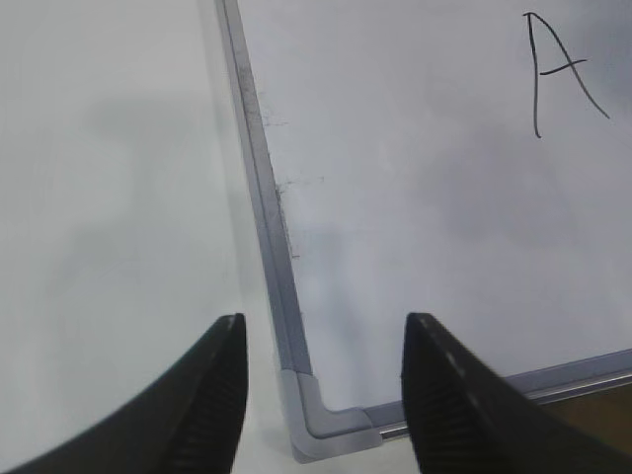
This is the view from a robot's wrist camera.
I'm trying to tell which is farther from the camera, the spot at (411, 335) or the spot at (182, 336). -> The spot at (182, 336) is more distant.
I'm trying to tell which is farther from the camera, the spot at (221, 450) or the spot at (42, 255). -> The spot at (42, 255) is more distant.
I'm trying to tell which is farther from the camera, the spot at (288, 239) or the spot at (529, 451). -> The spot at (288, 239) is more distant.
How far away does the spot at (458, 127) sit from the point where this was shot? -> The depth is 34 cm.
